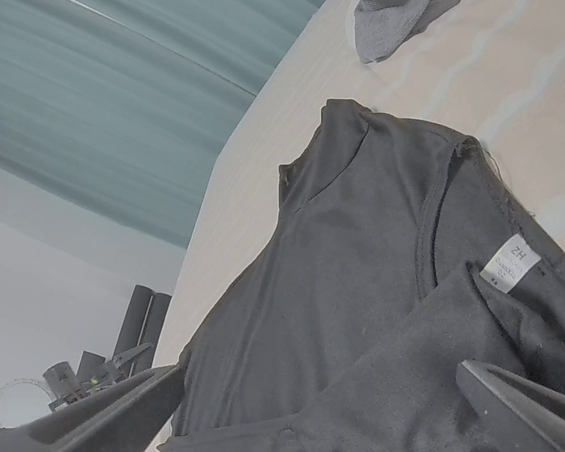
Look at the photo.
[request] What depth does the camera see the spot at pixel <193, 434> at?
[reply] 366mm
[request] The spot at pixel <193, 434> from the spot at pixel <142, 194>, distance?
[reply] 2254mm
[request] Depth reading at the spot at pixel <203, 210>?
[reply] 1264mm
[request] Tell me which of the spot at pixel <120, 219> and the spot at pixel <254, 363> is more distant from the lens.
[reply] the spot at pixel <120, 219>
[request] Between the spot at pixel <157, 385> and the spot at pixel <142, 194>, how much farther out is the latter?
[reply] 2232mm
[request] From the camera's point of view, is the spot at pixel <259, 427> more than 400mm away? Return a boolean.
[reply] false
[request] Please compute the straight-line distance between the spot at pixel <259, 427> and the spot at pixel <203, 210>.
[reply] 1094mm
